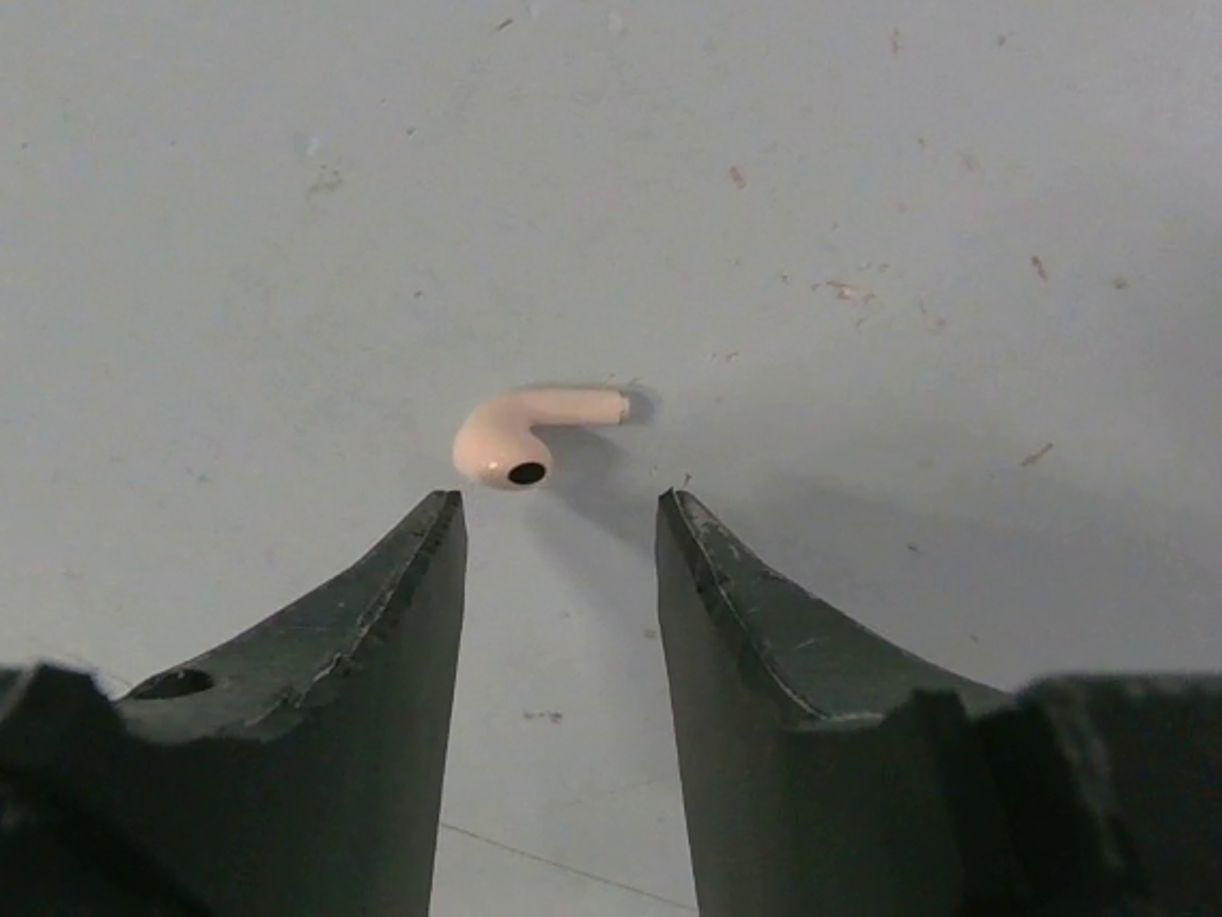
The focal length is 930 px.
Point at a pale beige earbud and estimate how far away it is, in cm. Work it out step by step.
Pixel: (500, 455)
Endpoints: (467, 475), (586, 387)
Apparent size = √((586 - 467)² + (475 - 387)²) = 148 px
True size ≈ 2.6 cm
Distance from the camera = focal length × true size / apparent size = 930 × 2.6 / 148 = 16.3 cm
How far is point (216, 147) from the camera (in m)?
0.147
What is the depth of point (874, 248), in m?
0.168
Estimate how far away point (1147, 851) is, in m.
0.032
